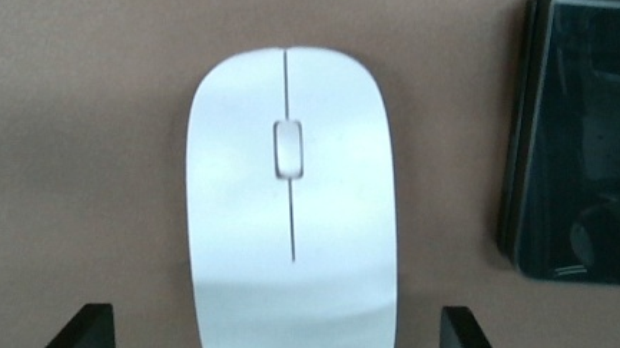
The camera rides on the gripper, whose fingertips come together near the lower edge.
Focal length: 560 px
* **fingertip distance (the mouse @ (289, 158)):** 0.058 m
